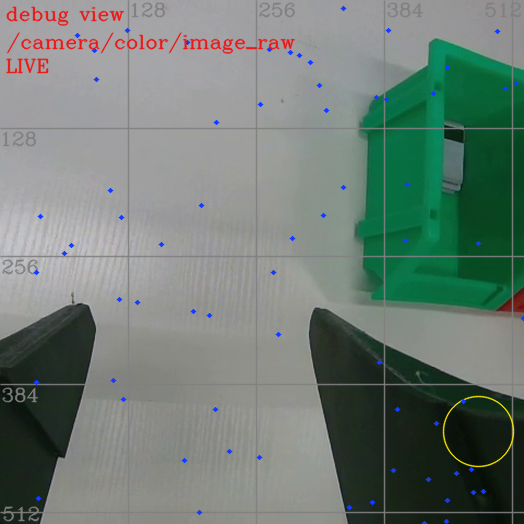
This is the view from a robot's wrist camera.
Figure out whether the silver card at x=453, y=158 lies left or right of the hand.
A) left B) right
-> B
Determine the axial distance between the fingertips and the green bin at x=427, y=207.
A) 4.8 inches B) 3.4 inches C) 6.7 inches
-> A
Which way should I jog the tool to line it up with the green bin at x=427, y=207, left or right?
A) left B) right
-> B
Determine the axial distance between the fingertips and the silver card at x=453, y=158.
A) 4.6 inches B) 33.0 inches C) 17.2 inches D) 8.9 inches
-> D
